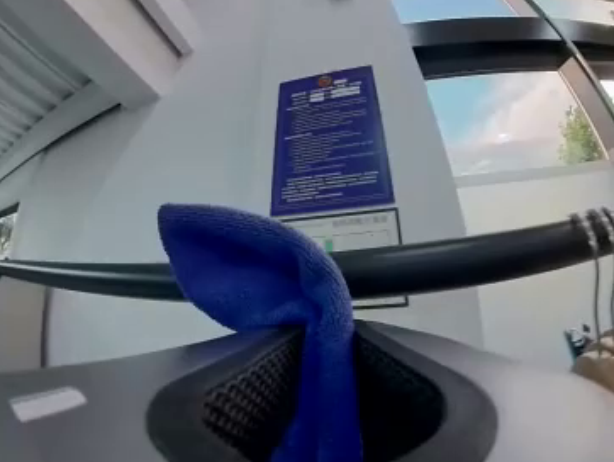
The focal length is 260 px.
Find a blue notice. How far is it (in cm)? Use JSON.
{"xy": [329, 163], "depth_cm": 63.0}
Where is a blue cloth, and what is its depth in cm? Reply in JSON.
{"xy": [248, 270], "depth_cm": 10.7}
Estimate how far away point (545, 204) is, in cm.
72.7
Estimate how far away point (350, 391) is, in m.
0.093
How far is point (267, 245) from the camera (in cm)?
10.6
